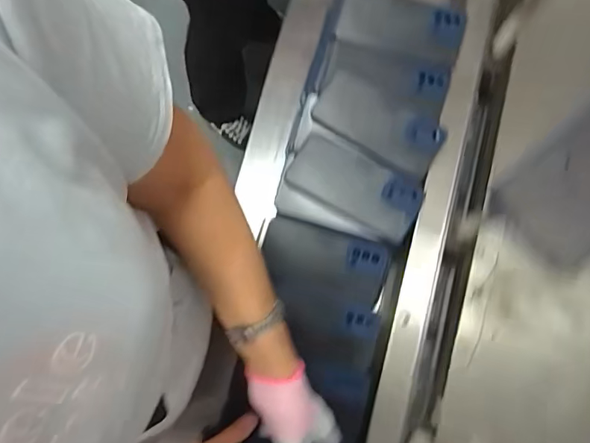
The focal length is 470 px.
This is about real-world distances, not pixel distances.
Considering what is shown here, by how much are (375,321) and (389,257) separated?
78 mm

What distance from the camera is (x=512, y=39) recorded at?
1.971 feet

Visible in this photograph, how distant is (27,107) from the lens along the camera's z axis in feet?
0.602

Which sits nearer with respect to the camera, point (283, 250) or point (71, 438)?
point (71, 438)

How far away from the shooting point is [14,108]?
178mm

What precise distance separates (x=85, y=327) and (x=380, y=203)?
0.412m

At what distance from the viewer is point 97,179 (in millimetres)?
226

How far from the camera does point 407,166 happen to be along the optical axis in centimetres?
56.9

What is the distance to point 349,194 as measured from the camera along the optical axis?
57.3 cm

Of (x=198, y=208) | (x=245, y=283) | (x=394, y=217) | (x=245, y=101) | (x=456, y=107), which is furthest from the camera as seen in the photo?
(x=245, y=101)

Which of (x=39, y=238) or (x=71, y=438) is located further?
(x=71, y=438)

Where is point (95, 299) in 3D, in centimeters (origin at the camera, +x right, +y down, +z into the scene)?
(-9.2, 3.6, 21.5)

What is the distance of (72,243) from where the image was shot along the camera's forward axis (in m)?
0.204

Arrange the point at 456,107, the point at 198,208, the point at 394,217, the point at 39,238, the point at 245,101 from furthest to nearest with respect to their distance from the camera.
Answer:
the point at 245,101 → the point at 456,107 → the point at 394,217 → the point at 198,208 → the point at 39,238

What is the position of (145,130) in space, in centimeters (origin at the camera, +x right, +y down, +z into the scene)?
(-8.9, -5.4, 28.0)

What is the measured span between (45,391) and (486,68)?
644 mm

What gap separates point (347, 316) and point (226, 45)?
37.85 inches

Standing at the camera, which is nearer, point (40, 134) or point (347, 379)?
point (40, 134)

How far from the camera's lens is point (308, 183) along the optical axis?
1.898ft

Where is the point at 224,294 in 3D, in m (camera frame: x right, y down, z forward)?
(-0.061, 0.064, 0.407)

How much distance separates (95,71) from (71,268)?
9.9cm

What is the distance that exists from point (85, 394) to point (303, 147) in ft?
1.393

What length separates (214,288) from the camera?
1.314ft
